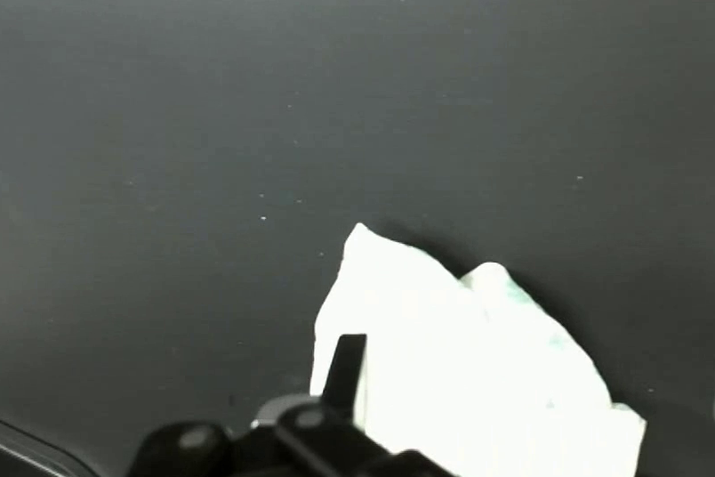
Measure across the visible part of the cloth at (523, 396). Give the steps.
Actual span ≈ 18.1 cm
Edge pixels: (327, 299), (638, 454)
Span in pixels = √((638 − 327)² + (454 − 299)²) = 347 px
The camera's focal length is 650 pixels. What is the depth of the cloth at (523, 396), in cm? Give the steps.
Distance from the camera = focal length × actual span / span in pixels = 650 × 18.1 / 347 = 33.9 cm
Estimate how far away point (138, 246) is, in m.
0.422
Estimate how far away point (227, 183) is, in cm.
36.8
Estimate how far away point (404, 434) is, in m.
0.339
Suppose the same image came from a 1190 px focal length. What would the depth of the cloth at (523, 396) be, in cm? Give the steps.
Distance from the camera = focal length × actual span / span in pixels = 1190 × 18.1 / 347 = 62.1 cm
